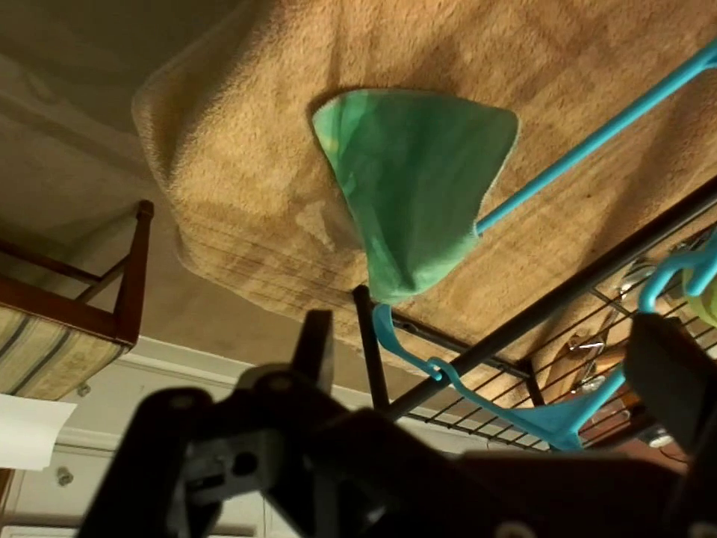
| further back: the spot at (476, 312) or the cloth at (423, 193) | The spot at (476, 312) |
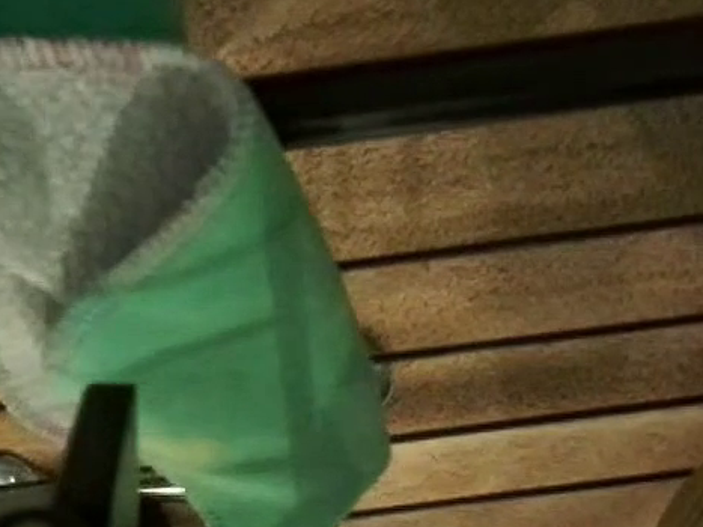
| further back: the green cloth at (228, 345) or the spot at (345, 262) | The spot at (345, 262) |
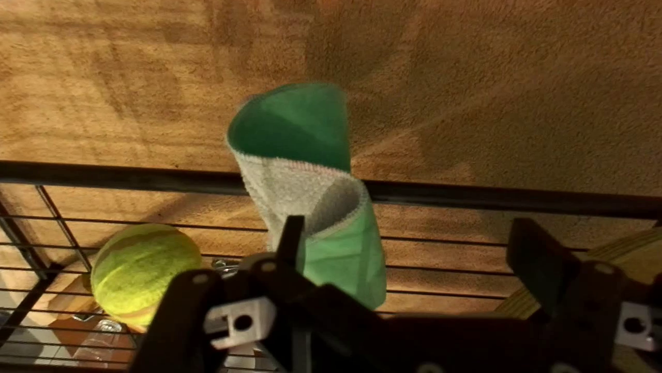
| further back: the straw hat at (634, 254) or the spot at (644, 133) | The spot at (644, 133) |
